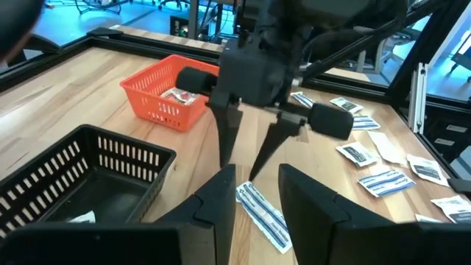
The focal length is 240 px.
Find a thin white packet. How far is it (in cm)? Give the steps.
Location: (341, 100)
Edges: (332, 99), (358, 110)
Size in the image = √((358 − 332)² + (110 − 99)²) = 28 px
Real size ≈ 6.0 cm
Distance from the camera = focal length × real size / size in the image = 240 × 6.0 / 28 = 51.4 cm
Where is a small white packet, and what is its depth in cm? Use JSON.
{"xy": [352, 150], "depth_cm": 40.0}
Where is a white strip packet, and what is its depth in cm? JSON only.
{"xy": [266, 216], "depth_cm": 27.4}
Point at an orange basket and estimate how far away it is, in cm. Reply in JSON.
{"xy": [152, 81], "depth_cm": 40.7}
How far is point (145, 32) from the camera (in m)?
0.700
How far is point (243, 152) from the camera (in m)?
0.357
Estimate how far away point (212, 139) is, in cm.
36.9
